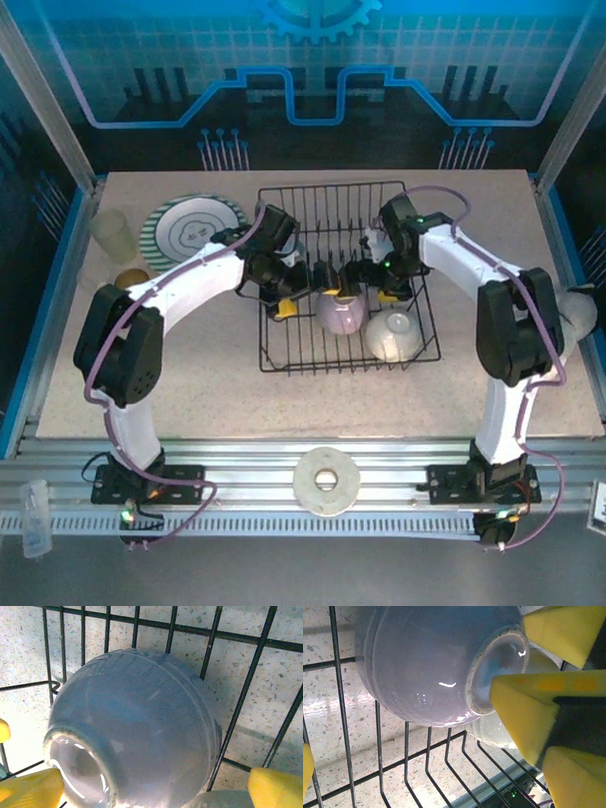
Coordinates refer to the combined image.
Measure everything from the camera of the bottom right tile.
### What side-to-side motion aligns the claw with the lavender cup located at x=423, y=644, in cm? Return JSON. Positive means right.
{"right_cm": -0.2}

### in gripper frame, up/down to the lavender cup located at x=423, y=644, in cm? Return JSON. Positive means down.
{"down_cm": -3.6}

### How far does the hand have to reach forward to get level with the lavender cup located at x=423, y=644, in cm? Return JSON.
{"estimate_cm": 3.5}

